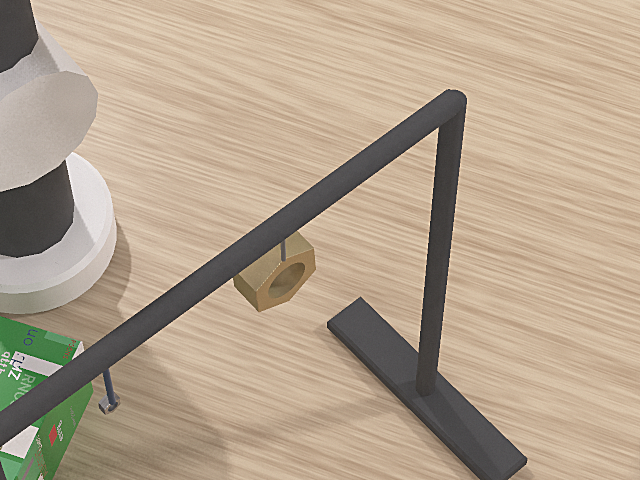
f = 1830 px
### Estimate the camera's range to the nut seen at (276, 274). Report lengths in cm. No need to be exact. Leave out the unit.
92

### I want to know how far the surface at (461, 202) is from the camera. Report lengths in cm. No need to be exact. Leave out the unit.
128

### Estimate how far from the lens the surface at (35, 290) is. Report lengths in cm. No need to be exact. Leave out the unit.
121

### What's the spatial distance between the nut seen at (276, 274) and the surface at (53, 149)? Report lengths in cm. No need to be exact. Leave out the unit.
25

### What's the depth of the surface at (478, 147) in this frame? Report lengths in cm. No need to be exact. Leave out the unit.
131

### Could you estimate how far the surface at (52, 453) is from the camera? Report lengths in cm. No need to be exact. Leave out the unit.
115

